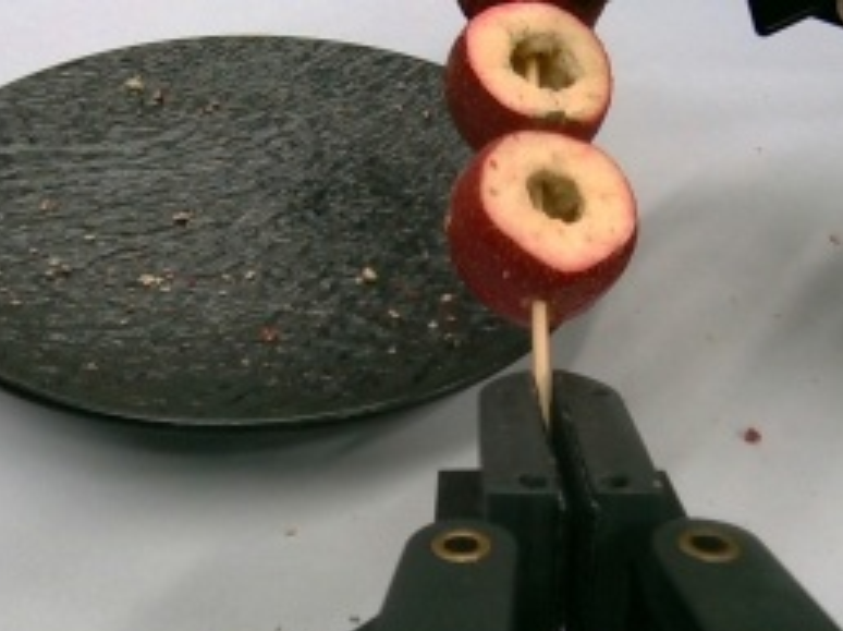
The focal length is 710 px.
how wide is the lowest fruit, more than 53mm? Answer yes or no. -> no
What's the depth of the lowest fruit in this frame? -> ~95mm
